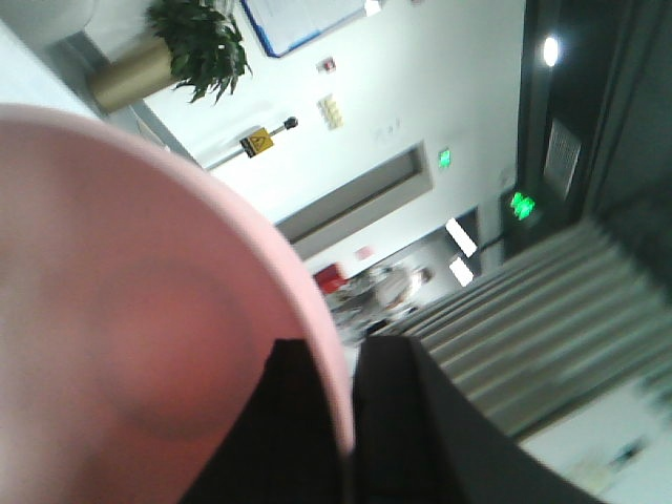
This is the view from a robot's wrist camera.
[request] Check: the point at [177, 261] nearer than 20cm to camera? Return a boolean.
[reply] true
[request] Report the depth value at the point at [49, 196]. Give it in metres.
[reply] 0.116m
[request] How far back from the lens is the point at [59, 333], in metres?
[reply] 0.148m
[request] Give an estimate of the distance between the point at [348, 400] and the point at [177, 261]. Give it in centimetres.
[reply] 6.9cm
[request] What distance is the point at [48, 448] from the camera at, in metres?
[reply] 0.148m
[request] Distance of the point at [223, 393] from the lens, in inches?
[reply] 5.8in
